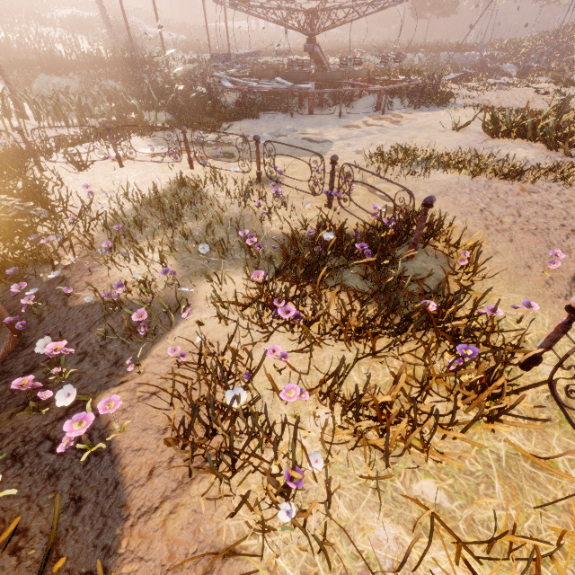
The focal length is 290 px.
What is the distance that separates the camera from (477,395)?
235 centimetres

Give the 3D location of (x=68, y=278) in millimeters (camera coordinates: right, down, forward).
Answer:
(-3573, -154, 4695)

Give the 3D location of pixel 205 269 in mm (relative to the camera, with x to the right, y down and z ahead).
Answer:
(-1300, -277, 4547)

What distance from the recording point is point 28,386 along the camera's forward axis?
95.9 inches

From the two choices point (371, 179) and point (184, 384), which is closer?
point (184, 384)

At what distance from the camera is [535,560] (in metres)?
1.49

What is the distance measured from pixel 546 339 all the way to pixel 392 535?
2.14m

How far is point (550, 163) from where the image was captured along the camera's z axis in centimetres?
727

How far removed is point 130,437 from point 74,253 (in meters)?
3.98

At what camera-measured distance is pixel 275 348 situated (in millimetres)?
2742

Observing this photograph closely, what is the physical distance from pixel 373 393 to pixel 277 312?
130 centimetres

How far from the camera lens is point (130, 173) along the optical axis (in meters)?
7.26

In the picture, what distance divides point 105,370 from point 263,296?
194 cm

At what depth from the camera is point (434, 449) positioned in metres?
2.16

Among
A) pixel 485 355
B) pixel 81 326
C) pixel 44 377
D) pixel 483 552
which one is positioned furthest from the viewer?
pixel 81 326

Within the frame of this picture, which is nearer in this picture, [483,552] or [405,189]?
[483,552]

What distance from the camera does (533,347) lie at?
304 centimetres

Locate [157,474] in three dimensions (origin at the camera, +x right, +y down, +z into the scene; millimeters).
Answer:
(-964, 1391, 2135)

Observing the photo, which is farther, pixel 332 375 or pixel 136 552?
pixel 332 375

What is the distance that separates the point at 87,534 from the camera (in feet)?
5.99

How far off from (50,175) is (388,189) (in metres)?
8.30

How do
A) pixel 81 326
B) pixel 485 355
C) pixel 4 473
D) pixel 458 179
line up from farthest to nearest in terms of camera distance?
pixel 458 179 > pixel 81 326 > pixel 485 355 > pixel 4 473

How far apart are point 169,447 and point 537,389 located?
130 inches
